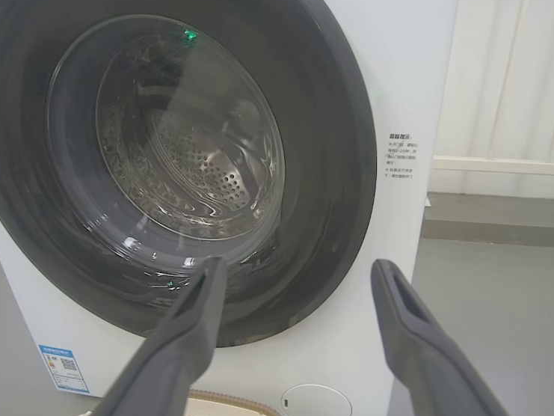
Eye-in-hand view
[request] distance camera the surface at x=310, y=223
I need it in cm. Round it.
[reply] About 39 centimetres from the camera.
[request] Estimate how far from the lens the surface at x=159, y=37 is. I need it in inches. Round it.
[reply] Looks like 15 inches.
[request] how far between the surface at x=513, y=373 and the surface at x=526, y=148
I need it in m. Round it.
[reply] My estimate is 0.86 metres.
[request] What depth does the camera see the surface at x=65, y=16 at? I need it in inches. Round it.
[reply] Maybe 15 inches.
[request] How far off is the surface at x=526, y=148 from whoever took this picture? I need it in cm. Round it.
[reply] The camera is 124 centimetres from the surface at x=526, y=148.
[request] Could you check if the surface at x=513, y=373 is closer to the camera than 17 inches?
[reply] no
